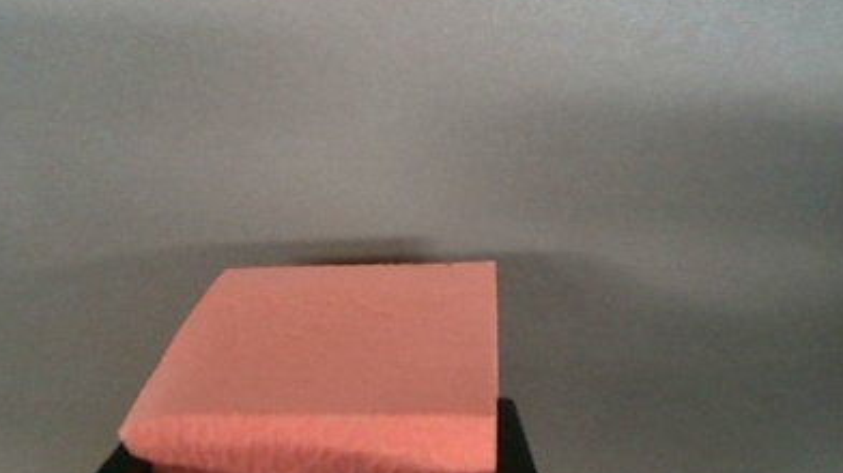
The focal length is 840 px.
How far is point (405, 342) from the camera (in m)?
0.15
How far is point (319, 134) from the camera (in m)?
0.21
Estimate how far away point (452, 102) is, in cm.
20.5
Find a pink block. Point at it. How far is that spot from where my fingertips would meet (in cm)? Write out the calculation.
Where the fingertips would meet: at (333, 463), depth ≈ 16.4 cm
Pink block: at (315, 420), depth ≈ 12.9 cm
Forward = object depth - fingertip depth = 12.9 - 16.4 = -3.5 cm
Right of the fingertips ≈ -0.1 cm
Down from the fingertips ≈ -2.0 cm
Total distance = √(forward² + right² + down²) = √((-3.5)² + (-0.1)² + (-2.0)²) = 4.0 cm
